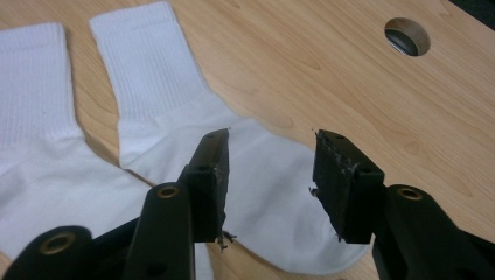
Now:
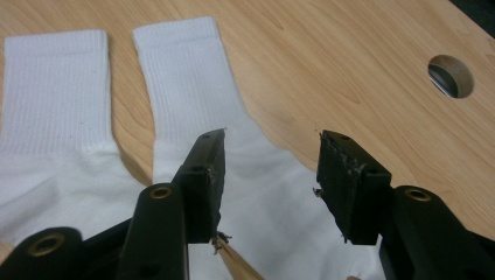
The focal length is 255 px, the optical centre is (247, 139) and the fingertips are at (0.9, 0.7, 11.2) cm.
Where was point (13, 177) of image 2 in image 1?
out of view
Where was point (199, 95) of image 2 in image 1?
[160, 75]
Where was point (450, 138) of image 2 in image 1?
[411, 93]
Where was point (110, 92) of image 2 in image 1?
[71, 82]
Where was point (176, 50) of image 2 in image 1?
[135, 36]
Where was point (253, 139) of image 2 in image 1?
[217, 111]
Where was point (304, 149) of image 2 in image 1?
[267, 117]
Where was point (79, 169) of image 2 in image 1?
[44, 155]
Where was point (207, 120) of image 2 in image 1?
[169, 98]
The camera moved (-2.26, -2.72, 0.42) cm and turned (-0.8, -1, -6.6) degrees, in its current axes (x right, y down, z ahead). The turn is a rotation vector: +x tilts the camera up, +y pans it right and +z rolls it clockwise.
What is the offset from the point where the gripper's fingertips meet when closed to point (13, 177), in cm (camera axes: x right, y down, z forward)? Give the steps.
In image 1: out of view, so can't triangulate
Estimated depth ≈ 16.5 cm
Right of the camera ≈ -15.3 cm
Down from the camera ≈ 2.5 cm
From the fingertips = (right, down, depth) − fingertips = (-15.3, 2.5, 16.5) − (0.9, 0.7, 11.2) = (-16.2, 1.8, 5.3) cm
Is that point where the fingertips would close? no
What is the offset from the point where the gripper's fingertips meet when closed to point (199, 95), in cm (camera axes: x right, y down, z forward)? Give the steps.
In image 1: (160, 75)
Lens distortion: small
Without the rotation = (160, 75) rotated by (0.8, 1, 6.6) degrees = (173, 62)
Parallax in y = 62 − 95 = -33 px
Pixels from centre = 62 − 139 = -77 px
Depth = (focal length × move down − pixels from centre × move ahead) / parallax = (255 × (-2.72) − (-77) × 0.42) / (-33) = (-693.6 − (-32.34)) / (-33) = -661.26 / (-33) = 20.0 cm
Right of the camera = (x − centre x) × depth / focal length = (199 − 247) × 20.0 / 255 = -3.8 cm
Down from the camera = (y − centre y) × depth / focal length = (95 − 139) × 20.0 / 255 = -3.5 cm
From the fingertips = (right, down, depth) − fingertips = (-3.8, -3.5, 20.0) − (0.9, 0.7, 11.2) = (-4.7, -4.2, 8.8) cm
Is that point where the fingertips would close? no
